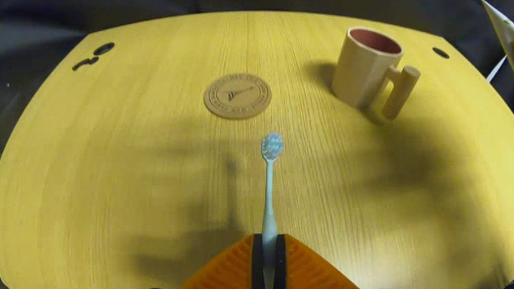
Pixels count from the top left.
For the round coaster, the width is 9.1 cm.
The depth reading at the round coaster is 30.3 cm.
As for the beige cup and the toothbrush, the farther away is the beige cup.
